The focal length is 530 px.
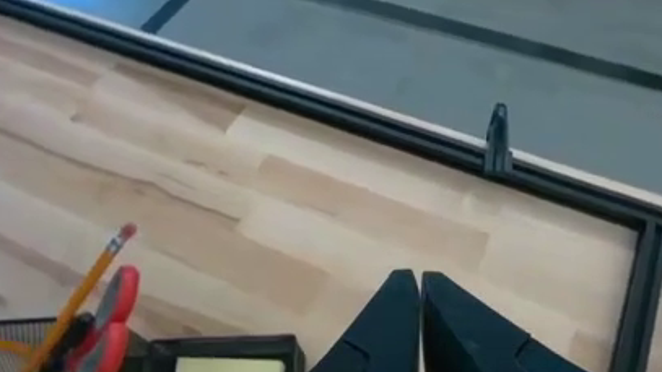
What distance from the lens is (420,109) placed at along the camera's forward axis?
177.0 centimetres

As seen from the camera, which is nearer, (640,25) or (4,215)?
(4,215)

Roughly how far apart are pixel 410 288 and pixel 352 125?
440mm

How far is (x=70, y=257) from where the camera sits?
1.597 feet

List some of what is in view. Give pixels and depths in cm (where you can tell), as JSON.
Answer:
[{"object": "orange pencil", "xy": [95, 281]}, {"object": "black frame rail", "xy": [348, 112], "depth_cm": 53.2}]

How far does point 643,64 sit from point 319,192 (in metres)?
1.779

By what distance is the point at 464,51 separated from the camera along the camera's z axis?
191.4 centimetres

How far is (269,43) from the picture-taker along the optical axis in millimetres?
2019

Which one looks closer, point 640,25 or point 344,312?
point 344,312

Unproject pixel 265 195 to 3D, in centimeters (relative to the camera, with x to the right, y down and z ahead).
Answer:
(-5.9, 0.9, 50.2)

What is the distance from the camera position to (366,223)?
1.556ft

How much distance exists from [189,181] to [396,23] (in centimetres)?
167.5

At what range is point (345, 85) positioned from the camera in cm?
186.1

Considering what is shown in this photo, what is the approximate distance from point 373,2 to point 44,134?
174.0 cm

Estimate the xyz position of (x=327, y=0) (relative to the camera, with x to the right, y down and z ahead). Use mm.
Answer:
(-7, -735, 2137)

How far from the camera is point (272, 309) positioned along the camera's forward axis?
43.9 centimetres

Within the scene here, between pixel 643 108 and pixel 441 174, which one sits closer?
pixel 441 174

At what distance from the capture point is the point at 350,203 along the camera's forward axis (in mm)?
487
